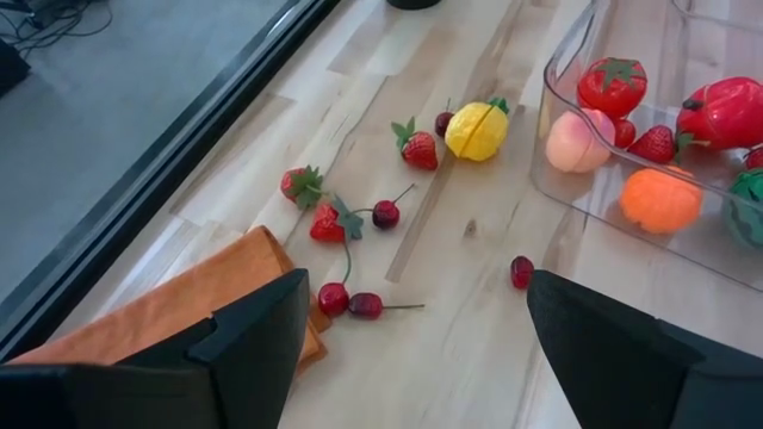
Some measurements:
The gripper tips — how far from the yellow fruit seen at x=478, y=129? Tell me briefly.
roughly 24.8cm
